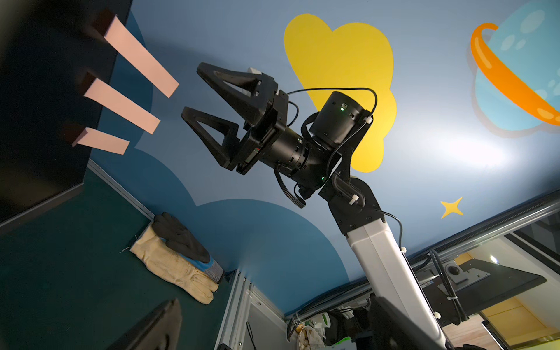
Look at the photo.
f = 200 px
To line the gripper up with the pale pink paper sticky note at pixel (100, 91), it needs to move 6.3 inches left.
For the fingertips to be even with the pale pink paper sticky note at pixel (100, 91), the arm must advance 5.3 inches.
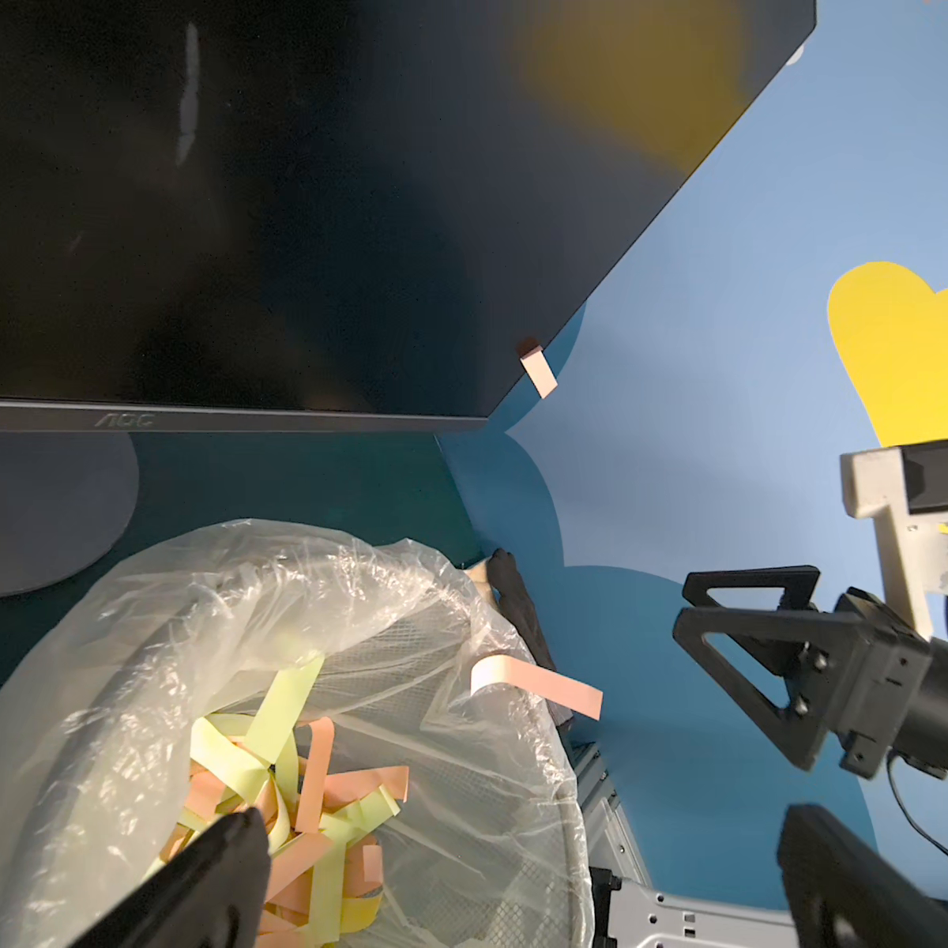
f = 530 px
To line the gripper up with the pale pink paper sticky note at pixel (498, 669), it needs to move 0.6 inches left.
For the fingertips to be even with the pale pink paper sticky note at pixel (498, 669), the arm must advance 6.1 inches.
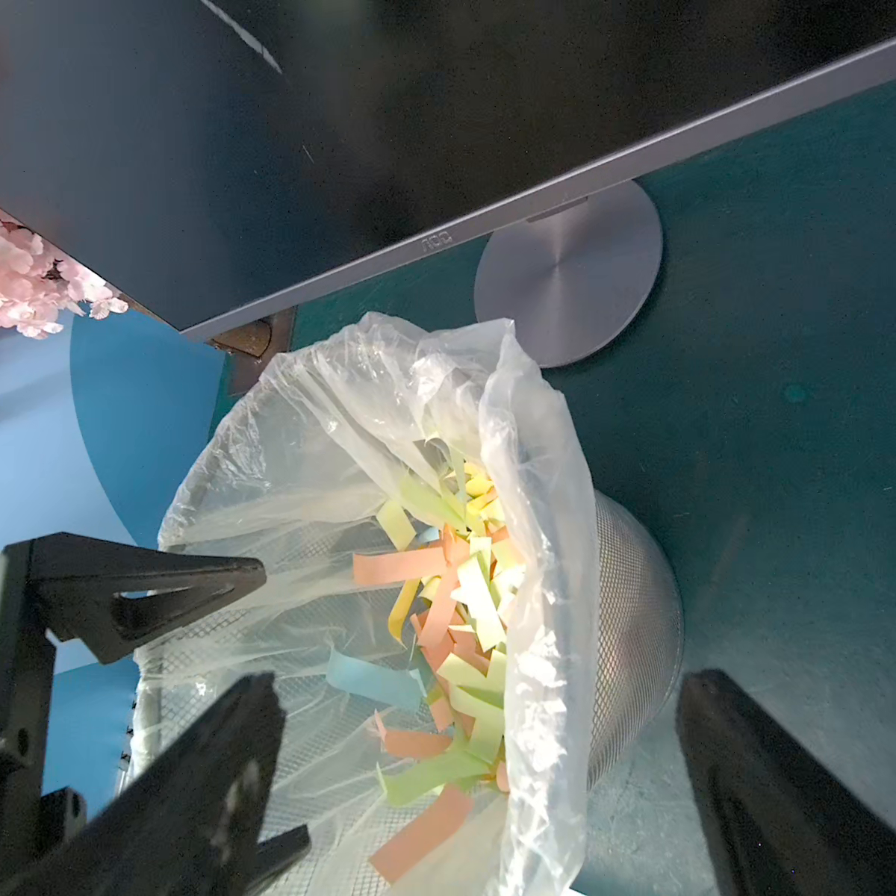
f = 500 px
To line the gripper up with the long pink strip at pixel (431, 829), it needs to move 1.0 inches left.
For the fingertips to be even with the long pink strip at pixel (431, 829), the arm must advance 3.4 inches.
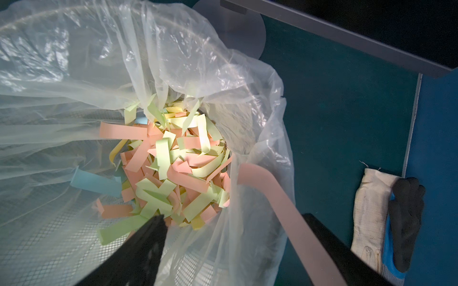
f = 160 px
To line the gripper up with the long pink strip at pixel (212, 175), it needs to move 1.3 inches left.
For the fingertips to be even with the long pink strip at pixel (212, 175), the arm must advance 5.8 inches.
